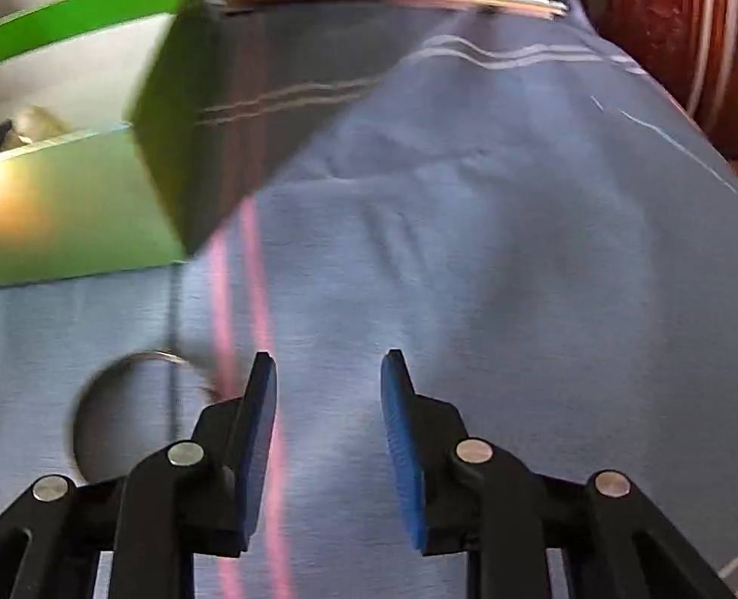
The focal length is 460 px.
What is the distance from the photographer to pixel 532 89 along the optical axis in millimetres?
252

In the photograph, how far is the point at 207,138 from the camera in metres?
0.230

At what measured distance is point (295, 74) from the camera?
0.258 meters

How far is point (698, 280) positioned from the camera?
17.8 centimetres

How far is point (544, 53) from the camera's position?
0.915 ft

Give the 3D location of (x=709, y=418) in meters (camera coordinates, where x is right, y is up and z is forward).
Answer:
(0.135, -0.051, 0.143)

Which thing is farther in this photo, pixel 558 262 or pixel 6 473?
pixel 558 262

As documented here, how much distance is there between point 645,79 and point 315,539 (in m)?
0.366

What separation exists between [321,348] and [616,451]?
0.112 m

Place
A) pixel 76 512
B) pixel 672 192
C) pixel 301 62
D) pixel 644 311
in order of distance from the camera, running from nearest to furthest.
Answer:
pixel 76 512, pixel 644 311, pixel 672 192, pixel 301 62

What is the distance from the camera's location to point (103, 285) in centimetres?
17.7

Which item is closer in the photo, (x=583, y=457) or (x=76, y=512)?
(x=76, y=512)

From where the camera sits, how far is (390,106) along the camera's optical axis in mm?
227

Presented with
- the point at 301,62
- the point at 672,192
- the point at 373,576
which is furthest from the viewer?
the point at 301,62

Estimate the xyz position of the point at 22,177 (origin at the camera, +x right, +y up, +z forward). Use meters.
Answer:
(-0.121, 0.040, 0.125)

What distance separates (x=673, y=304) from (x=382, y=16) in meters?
0.268

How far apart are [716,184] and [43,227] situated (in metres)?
0.346

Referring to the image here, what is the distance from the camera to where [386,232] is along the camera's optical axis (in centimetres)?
19.2

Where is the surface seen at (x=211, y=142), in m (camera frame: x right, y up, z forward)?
(-0.084, 0.083, 0.227)

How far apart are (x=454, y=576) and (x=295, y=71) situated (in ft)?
0.896

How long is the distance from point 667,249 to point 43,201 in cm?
26.7

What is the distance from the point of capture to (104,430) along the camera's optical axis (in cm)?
14.3

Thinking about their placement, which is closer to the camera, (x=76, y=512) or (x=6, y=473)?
(x=76, y=512)
